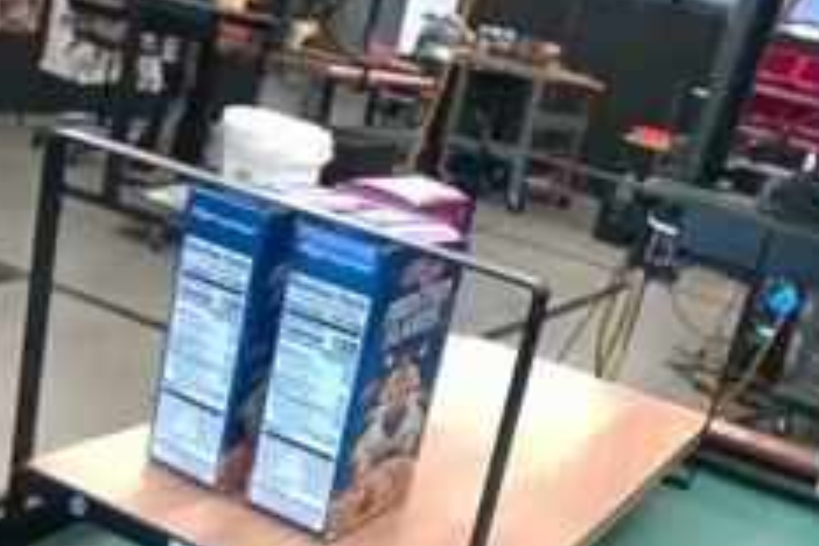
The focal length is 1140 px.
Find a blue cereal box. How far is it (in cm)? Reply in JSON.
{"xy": [369, 285], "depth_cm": 41.2}
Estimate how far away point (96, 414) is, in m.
2.50
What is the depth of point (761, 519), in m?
0.71
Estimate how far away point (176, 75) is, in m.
4.01
